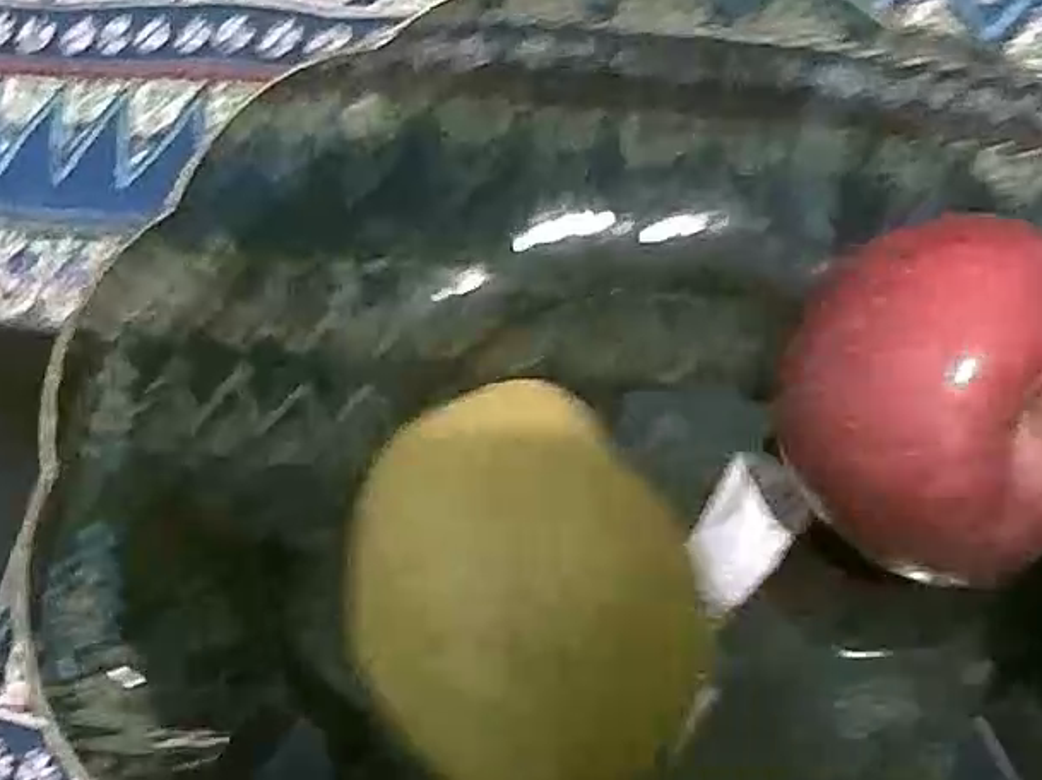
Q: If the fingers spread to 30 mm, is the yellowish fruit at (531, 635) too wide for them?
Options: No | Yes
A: Yes
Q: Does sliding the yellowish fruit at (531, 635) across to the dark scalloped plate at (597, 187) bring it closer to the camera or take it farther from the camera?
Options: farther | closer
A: farther
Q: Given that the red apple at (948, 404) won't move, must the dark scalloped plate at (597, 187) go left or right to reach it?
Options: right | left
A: right
